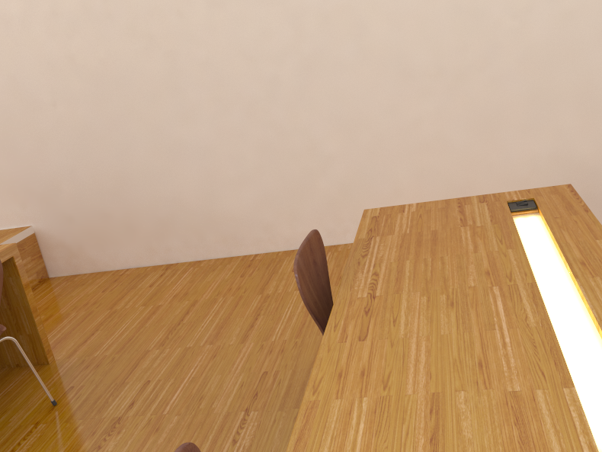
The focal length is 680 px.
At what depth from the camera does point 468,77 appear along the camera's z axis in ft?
12.2

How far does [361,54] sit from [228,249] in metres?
1.46

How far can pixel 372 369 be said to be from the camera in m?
1.42

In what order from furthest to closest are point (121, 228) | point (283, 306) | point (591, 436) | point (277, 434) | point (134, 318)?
point (121, 228), point (134, 318), point (283, 306), point (277, 434), point (591, 436)

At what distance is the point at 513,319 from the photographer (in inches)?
59.6

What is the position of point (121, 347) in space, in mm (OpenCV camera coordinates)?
(-866, 589, 3270)

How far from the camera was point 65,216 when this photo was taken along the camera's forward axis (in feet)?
14.6

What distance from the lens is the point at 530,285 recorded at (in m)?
1.67

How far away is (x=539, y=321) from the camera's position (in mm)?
1485

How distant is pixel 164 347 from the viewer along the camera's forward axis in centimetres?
319

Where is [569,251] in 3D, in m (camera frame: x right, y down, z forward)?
(0.74, 0.07, 1.83)

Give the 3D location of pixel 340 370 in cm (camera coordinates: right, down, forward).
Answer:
(8, 31, 144)

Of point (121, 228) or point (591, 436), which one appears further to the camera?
point (121, 228)

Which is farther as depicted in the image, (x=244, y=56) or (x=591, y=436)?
(x=244, y=56)

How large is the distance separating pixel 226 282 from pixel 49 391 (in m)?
1.20

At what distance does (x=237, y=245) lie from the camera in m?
4.30

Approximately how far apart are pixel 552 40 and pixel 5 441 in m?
3.22

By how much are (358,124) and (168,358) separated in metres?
1.74

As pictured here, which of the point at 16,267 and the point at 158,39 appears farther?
the point at 158,39

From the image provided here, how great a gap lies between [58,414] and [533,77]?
289 cm

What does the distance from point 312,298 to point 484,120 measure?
7.31 feet

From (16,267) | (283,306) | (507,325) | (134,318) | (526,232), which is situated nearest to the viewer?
(507,325)

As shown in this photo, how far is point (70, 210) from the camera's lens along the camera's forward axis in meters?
4.43
